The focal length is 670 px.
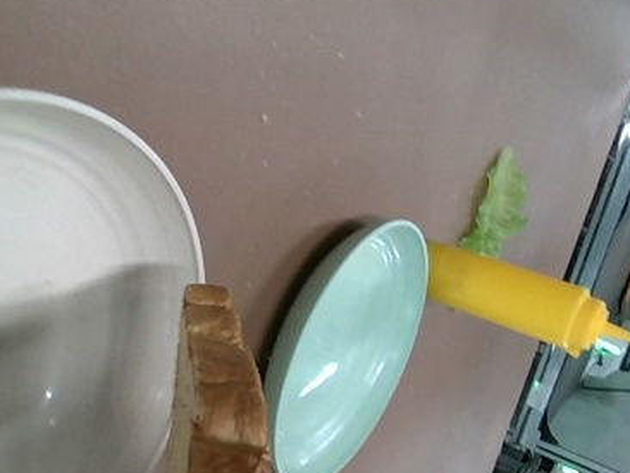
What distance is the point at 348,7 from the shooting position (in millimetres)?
364

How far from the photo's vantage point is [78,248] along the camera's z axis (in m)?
0.238

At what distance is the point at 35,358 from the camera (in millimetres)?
234

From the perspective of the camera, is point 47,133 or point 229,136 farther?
point 229,136

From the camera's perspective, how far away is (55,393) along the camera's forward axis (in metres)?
0.246

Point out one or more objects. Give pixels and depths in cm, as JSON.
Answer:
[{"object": "slice", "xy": [224, 442], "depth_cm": 13.7}]

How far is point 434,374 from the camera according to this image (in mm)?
745

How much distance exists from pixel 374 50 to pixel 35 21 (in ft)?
0.752

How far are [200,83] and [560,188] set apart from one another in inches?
31.45

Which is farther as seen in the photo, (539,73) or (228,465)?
(539,73)

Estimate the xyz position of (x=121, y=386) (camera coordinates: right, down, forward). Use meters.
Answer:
(-0.082, 0.063, 0.272)

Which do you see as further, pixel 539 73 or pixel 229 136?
pixel 539 73

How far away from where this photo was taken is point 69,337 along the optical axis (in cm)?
24.6

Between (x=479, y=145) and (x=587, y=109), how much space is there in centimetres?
42.0

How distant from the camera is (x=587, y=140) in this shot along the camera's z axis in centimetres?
103.4

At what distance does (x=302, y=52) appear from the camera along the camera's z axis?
1.113ft

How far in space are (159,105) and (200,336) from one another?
124 mm

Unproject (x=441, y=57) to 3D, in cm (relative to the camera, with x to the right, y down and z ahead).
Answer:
(8.7, -12.3, 48.6)
